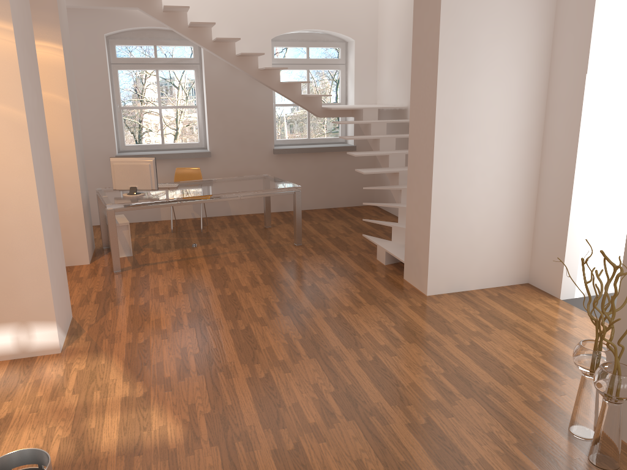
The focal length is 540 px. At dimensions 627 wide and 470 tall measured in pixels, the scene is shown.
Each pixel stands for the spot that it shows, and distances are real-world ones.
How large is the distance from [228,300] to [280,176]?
12.4 feet

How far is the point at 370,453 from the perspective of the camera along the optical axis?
2.92 meters

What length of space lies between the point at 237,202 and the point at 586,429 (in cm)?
623

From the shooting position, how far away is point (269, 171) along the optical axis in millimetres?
8423

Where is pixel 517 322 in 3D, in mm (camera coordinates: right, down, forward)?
(1695, 727, 4521)

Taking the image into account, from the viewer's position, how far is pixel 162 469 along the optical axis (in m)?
2.82

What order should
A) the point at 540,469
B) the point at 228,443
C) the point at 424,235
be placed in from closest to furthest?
the point at 540,469, the point at 228,443, the point at 424,235

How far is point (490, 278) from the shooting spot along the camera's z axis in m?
5.27

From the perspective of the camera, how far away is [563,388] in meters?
3.53

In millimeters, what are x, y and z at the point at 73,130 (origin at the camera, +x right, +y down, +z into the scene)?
(-2545, -1112, 5751)

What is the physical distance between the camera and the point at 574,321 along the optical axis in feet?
14.8

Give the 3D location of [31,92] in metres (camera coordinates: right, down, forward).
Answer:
(-2.00, -1.01, 3.85)

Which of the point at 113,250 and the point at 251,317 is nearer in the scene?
the point at 251,317

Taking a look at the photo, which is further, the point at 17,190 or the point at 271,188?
the point at 271,188

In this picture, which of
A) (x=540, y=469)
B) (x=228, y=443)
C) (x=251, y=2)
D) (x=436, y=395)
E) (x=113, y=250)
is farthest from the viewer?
(x=251, y=2)

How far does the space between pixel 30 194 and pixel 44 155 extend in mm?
493

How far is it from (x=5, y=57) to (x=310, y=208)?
18.6 ft

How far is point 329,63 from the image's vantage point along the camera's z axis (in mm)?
8599

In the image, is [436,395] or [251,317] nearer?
[436,395]

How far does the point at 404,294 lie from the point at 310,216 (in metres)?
3.36

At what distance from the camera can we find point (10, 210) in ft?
12.2

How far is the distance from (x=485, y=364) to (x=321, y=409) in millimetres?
1292

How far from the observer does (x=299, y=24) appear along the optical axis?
7994 millimetres
